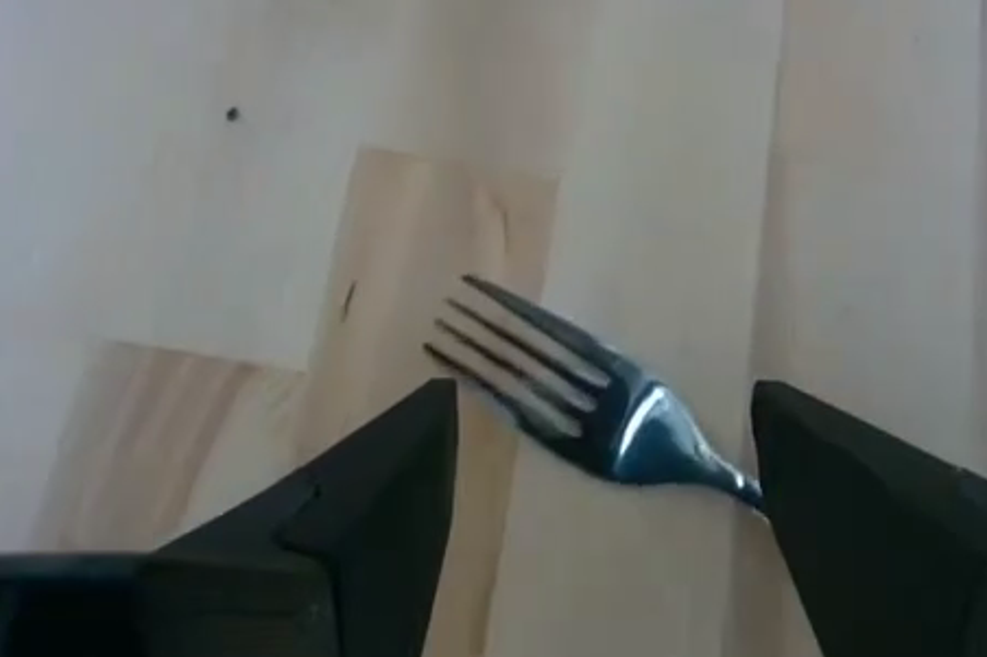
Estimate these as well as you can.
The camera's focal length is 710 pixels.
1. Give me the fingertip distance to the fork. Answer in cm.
3 centimetres
